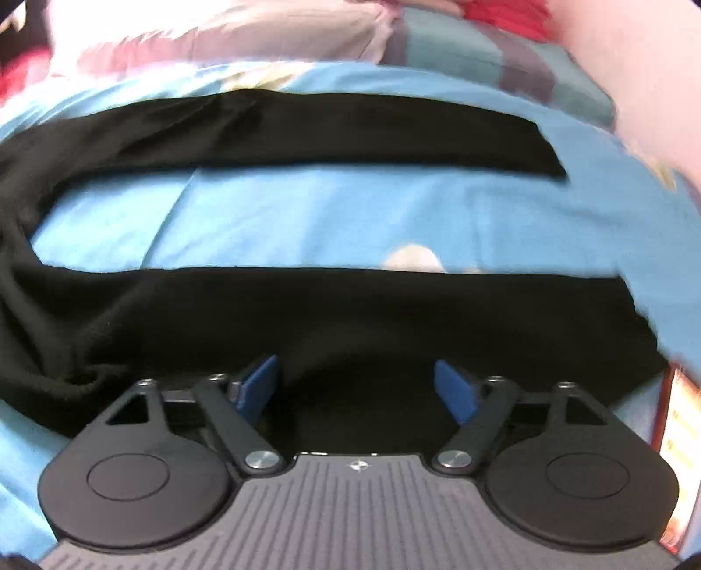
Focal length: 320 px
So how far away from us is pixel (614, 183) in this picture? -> roughly 291 millimetres
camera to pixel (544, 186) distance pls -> roughly 258 millimetres
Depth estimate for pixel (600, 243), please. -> roughly 230 millimetres
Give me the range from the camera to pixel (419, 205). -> roughly 221 millimetres
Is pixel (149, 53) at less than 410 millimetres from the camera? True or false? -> false
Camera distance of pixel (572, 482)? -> roughly 42 millimetres
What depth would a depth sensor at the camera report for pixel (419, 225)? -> roughly 209 millimetres
